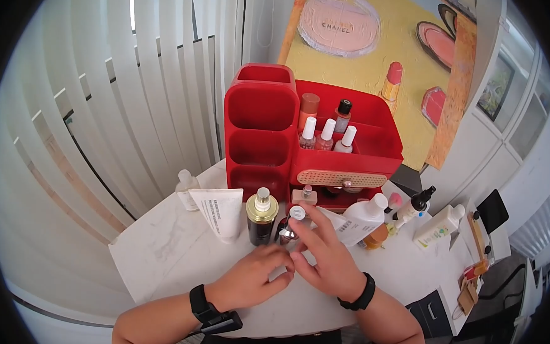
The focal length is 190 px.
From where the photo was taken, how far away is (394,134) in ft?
1.138

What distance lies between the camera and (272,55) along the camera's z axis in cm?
123.9

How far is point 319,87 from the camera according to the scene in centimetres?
37.8

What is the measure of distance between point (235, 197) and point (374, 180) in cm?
27.7

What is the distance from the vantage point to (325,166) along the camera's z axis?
12.79 inches

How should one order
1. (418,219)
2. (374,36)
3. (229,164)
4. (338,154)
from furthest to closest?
(374,36) > (418,219) > (229,164) > (338,154)

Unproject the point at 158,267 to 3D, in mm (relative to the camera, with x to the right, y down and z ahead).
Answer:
(-237, 190, 299)

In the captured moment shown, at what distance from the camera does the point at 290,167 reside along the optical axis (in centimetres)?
37.0

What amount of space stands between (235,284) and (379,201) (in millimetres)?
244

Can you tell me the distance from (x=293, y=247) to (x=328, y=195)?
0.162 m

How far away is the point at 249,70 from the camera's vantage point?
32.1cm

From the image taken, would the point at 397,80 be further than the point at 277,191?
Yes

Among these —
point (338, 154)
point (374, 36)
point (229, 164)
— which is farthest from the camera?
point (374, 36)

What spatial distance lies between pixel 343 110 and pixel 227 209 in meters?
0.257

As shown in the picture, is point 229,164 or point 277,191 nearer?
point 229,164

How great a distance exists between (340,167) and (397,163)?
12.5cm

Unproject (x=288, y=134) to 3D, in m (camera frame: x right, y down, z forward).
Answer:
(0.023, -0.065, 0.327)

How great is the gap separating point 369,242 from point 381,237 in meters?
0.029

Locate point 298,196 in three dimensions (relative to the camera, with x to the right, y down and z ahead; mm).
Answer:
(42, 45, 343)

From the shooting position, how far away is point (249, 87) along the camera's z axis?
10.91 inches

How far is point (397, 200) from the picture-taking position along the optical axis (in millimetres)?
397

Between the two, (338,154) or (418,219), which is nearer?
(338,154)

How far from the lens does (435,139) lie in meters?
0.728
